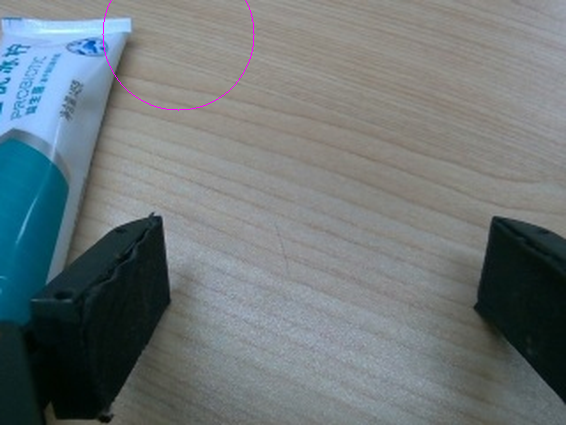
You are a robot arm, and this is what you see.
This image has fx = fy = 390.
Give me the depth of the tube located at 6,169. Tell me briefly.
The distance between the lens and the tube located at 6,169 is 9.9 centimeters.

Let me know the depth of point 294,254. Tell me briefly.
Point 294,254 is at a depth of 10.7 centimeters.

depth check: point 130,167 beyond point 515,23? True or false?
false

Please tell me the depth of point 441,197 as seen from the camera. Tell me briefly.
Along the camera's viewing axis, point 441,197 is 11.5 centimeters out.

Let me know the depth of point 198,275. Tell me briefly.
The distance from the camera to point 198,275 is 10.5 centimeters.

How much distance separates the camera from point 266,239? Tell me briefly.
The z-distance from the camera to point 266,239 is 10.9 centimeters.

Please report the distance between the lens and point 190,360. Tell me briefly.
In this image, the depth of point 190,360 is roughly 9.4 centimeters.

